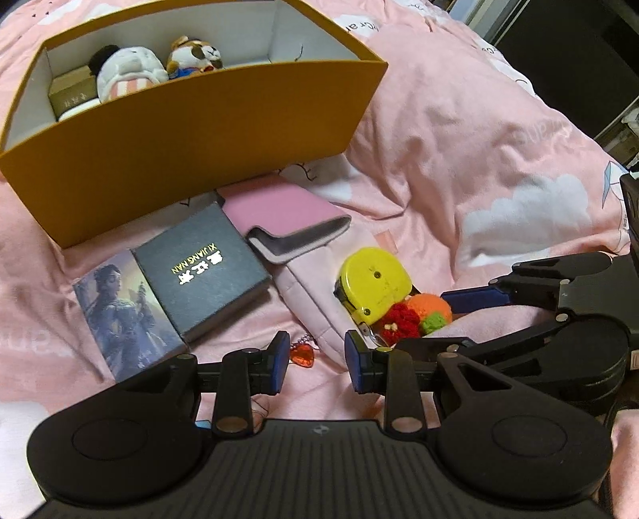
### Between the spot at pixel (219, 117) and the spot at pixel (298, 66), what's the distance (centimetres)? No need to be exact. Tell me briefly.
It comes to 6 cm.

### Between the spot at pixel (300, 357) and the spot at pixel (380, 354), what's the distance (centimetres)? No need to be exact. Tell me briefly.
It comes to 12 cm.

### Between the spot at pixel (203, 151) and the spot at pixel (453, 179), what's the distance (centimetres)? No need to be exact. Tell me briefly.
It comes to 21 cm.

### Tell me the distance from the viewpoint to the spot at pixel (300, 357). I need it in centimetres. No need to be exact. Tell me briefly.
22 cm.

